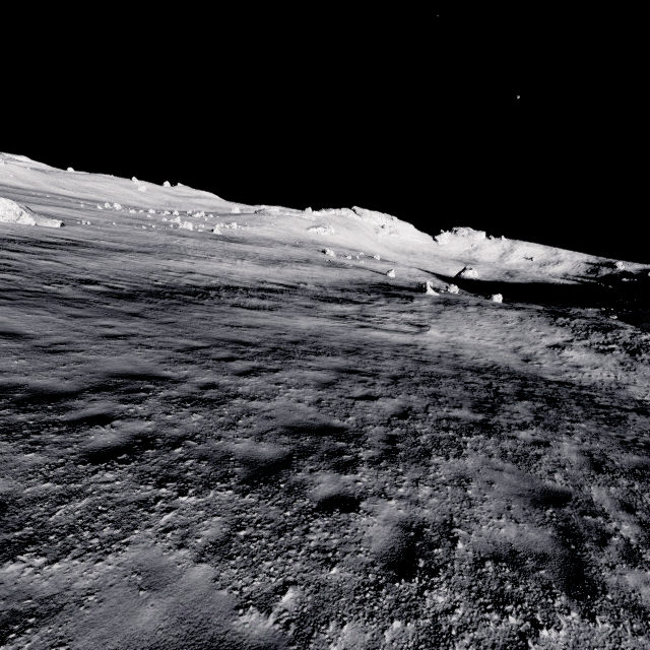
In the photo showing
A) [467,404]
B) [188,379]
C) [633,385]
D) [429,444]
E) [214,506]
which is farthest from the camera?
[633,385]

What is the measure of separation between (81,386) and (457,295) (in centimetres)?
3766

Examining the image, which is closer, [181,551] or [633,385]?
[181,551]

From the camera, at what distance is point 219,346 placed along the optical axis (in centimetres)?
1025

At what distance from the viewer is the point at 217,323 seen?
13.0 meters

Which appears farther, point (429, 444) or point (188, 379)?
point (188, 379)

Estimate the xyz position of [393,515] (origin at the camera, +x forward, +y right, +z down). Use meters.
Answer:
(4.43, 0.94, 2.60)

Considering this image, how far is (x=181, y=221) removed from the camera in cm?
7738

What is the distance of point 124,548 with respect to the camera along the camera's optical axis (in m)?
3.24

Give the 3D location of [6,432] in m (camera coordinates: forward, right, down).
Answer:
(4.57, -4.47, 1.51)

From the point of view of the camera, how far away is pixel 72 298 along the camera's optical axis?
12.6 meters

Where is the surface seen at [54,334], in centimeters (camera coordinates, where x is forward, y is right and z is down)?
(852, -709, 25)

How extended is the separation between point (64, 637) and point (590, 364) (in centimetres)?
2272

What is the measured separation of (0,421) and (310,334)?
34.2 feet

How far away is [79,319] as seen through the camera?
1012 centimetres

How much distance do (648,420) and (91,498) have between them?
51.0 ft

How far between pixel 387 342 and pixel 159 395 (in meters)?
11.2

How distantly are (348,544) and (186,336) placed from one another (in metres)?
8.60

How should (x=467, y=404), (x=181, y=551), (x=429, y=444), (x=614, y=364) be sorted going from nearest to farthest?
(x=181, y=551), (x=429, y=444), (x=467, y=404), (x=614, y=364)

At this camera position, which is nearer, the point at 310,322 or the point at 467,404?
the point at 467,404

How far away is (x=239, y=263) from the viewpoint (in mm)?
34531

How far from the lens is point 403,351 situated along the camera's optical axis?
14.5 meters

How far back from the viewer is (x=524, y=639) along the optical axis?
3141mm
